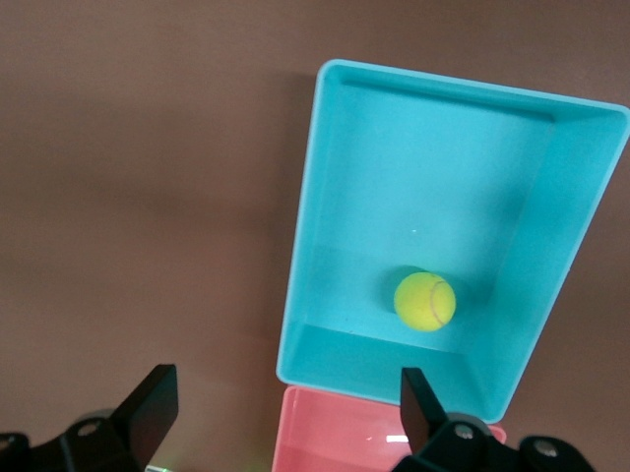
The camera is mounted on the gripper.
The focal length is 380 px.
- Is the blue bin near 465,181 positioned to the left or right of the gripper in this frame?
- Right
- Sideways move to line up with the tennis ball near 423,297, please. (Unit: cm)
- Right 12.2 cm
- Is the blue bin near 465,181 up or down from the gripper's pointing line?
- Up
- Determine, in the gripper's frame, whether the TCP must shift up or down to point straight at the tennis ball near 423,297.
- Down
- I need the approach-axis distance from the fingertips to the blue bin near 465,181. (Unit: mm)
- 242 mm
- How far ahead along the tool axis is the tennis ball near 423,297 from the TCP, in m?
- 0.223 m
